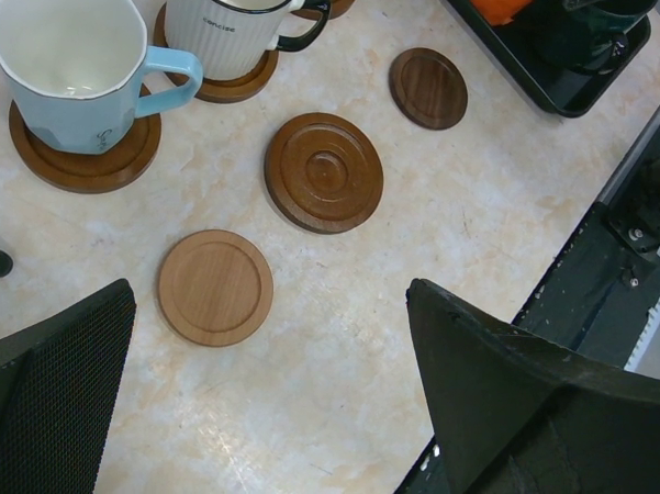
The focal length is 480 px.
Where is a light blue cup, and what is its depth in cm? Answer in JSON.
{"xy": [63, 26], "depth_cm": 29.9}
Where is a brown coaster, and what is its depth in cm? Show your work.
Position in the image: (322, 158)
Edge pixels: (295, 118), (351, 229)
Size in pixels = sqrt((351 - 295)**2 + (229 - 118)**2) = 124 px
Actual size ~ 10.8 cm
Depth = focal length * actual size / size in pixels = 480 * 10.8 / 124 = 41.8 cm
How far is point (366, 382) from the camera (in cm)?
38.9
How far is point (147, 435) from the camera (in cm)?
33.2
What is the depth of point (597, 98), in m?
0.528
